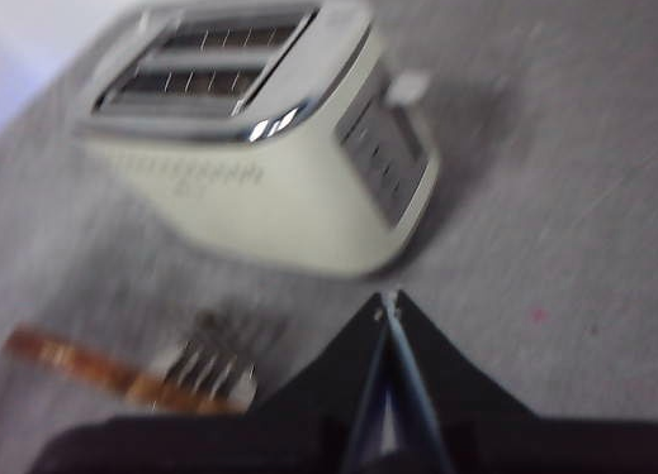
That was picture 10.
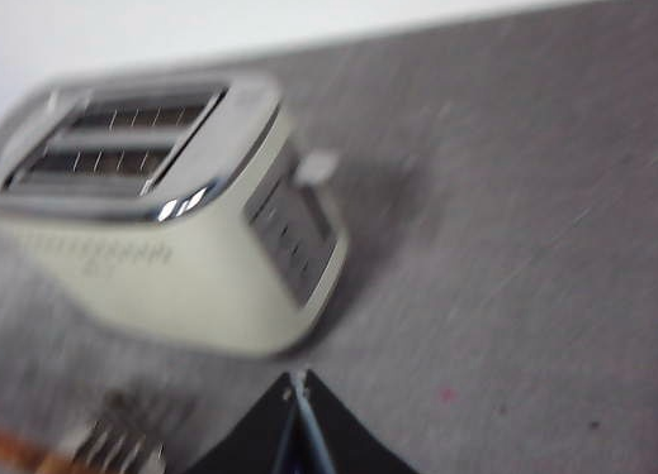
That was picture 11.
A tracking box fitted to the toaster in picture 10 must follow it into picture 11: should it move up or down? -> down
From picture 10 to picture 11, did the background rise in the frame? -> no
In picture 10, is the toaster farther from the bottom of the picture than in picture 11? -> yes
